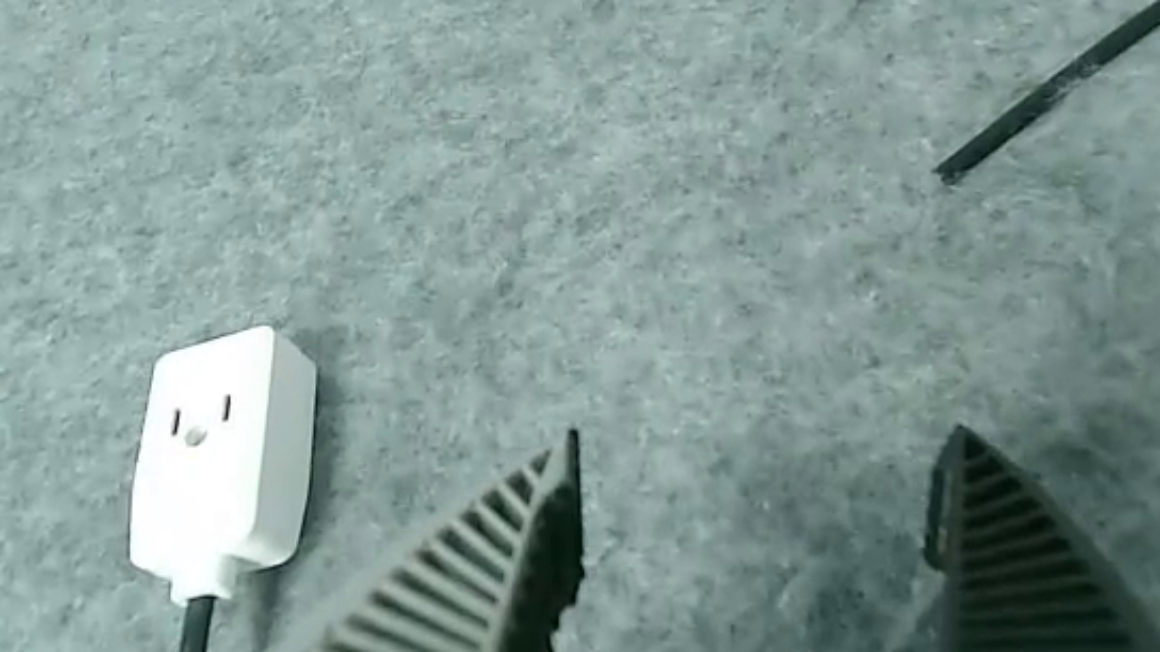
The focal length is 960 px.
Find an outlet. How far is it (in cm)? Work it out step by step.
Location: (224, 457)
Edge pixels: (209, 590), (237, 334)
Apparent size = √((237 - 209)² + (590 - 334)²) = 258 px
True size ≈ 4.7 cm
Distance = focal length × true size / apparent size = 960 × 4.7 / 258 = 17.5 cm
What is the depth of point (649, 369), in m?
0.184
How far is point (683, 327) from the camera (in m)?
0.186
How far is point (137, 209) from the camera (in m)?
0.235
